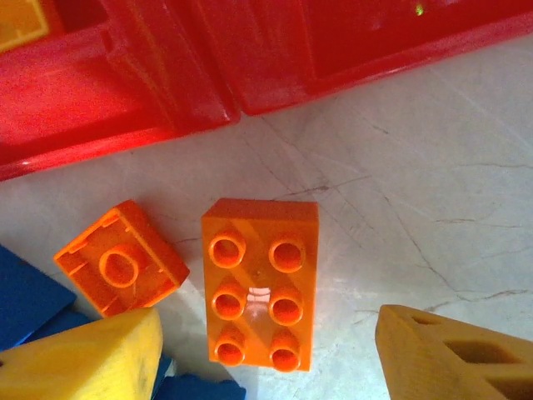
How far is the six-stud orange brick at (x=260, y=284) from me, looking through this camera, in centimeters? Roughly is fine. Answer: Somewhere near 9 cm.
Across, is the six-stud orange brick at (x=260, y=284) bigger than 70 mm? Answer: Nope
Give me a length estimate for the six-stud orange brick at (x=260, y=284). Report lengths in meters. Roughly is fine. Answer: Somewhere around 0.05 m.
